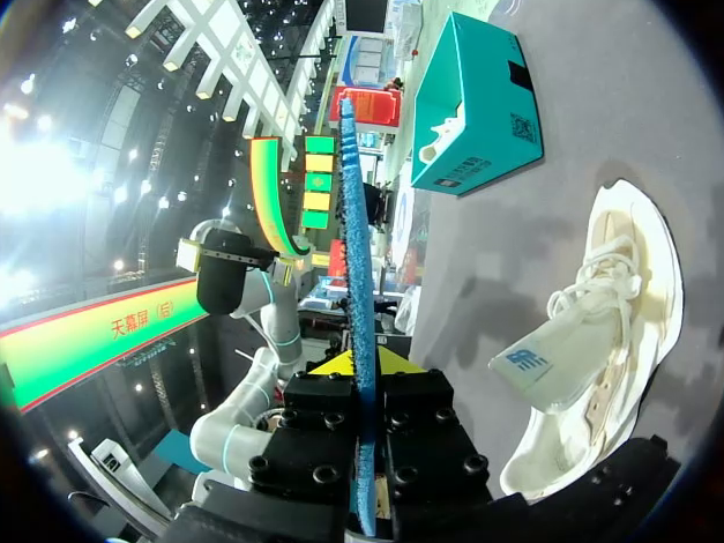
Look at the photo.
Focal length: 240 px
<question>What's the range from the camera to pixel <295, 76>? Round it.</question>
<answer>It's 644 cm away.</answer>
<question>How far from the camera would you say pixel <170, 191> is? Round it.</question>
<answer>Pixel <170, 191> sits about 418 cm away.</answer>
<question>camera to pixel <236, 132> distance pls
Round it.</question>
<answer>582 cm from the camera.</answer>
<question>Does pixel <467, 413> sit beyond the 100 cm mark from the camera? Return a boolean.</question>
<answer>False</answer>
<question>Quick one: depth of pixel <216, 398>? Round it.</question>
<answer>I'd say 617 cm.</answer>
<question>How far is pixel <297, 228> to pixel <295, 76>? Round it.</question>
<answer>563 cm or so.</answer>
